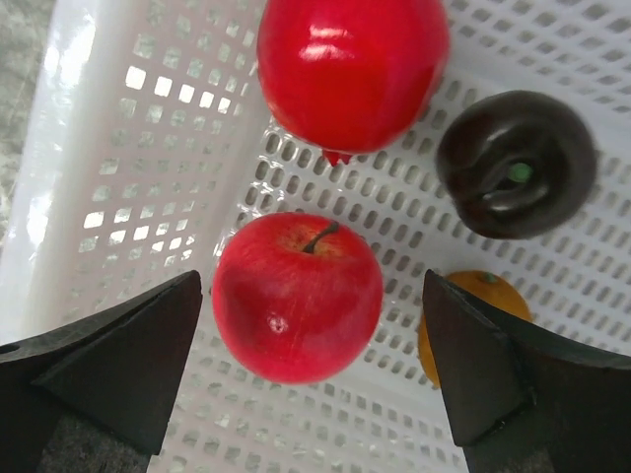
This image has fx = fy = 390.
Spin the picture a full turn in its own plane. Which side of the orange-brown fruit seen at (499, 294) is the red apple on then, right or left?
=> Left
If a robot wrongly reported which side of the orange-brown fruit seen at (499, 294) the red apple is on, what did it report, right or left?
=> Right
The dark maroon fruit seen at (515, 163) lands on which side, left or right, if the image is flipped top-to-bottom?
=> Right
